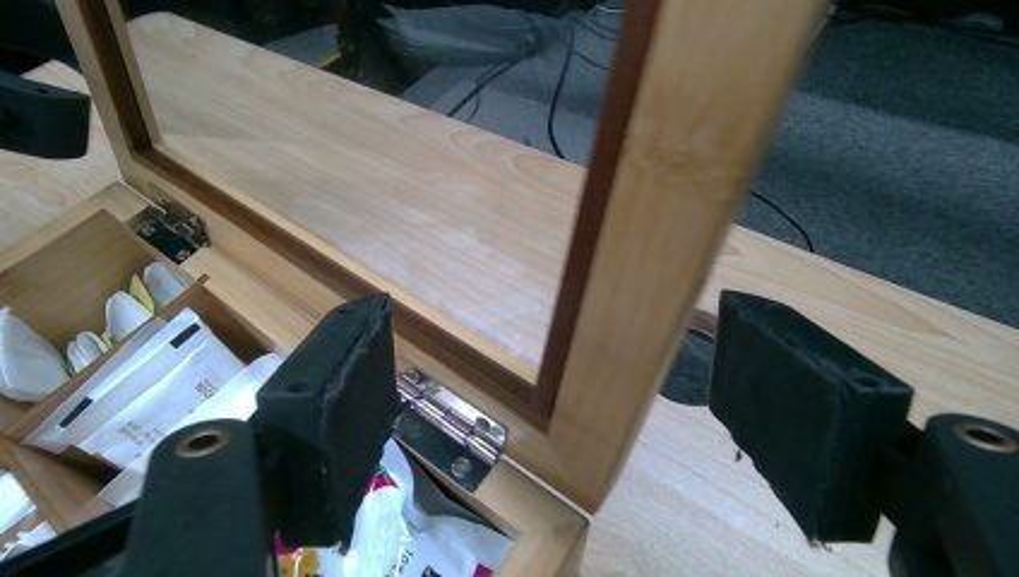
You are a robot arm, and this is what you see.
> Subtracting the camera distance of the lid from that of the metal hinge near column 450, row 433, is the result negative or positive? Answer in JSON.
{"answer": "negative"}
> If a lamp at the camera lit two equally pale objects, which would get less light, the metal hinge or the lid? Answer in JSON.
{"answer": "the lid"}
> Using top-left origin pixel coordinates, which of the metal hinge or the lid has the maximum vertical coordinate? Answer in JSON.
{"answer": "the metal hinge"}
